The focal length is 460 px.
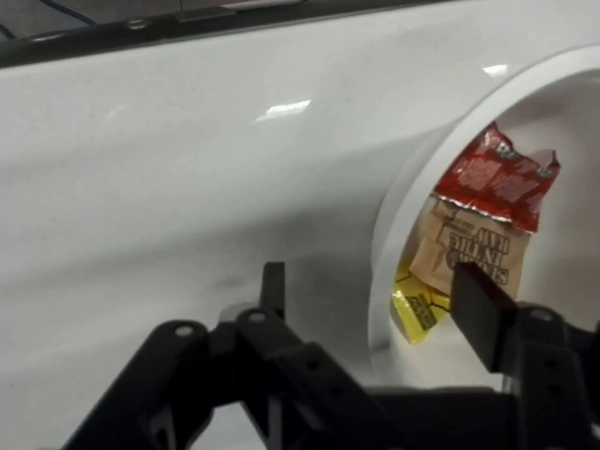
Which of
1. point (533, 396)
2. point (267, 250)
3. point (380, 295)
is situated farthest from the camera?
point (267, 250)

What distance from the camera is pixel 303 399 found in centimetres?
8.6

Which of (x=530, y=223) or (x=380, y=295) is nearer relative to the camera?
(x=380, y=295)

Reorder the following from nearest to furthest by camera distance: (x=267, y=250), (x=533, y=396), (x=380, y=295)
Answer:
(x=533, y=396), (x=380, y=295), (x=267, y=250)

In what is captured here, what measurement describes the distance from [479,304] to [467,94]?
0.295ft

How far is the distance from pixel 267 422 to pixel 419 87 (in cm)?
13.4

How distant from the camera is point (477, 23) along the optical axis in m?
0.178

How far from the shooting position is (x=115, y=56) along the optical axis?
14.3cm

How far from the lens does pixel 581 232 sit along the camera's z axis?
216 mm

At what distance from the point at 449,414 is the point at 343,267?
4.31 inches

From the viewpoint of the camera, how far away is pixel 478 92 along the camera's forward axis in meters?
0.188

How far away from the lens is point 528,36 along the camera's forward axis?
0.614 feet

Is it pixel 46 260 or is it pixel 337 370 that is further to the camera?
pixel 46 260

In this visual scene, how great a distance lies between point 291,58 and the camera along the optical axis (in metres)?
0.161

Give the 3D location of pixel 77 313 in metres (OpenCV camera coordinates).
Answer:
(-0.082, 0.032, 0.166)

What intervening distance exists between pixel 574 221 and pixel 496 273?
0.045m

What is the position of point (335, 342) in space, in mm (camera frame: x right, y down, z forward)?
(16, 54, 210)

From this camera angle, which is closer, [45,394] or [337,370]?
[337,370]

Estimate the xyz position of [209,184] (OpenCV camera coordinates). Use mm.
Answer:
(-33, -15, 166)

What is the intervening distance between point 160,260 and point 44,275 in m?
0.039

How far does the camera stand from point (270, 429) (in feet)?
0.350

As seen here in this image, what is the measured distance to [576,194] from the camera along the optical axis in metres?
0.212

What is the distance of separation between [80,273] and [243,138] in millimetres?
76
